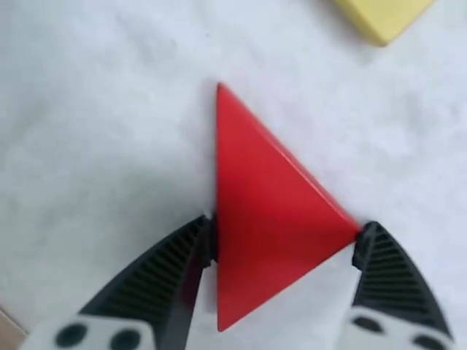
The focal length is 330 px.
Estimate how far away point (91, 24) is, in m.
0.09
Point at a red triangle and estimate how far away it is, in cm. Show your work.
Pixel: (282, 225)
Edge pixels: (217, 207), (339, 206)
Span in the image = sqrt((339 - 217)**2 + (207 - 206)**2) = 122 px
True span ~ 4.0 cm
Depth = focal length * true span / span in the image = 330 * 4.0 / 122 = 10.8 cm
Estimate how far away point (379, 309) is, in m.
0.08
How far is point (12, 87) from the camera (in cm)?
10.2
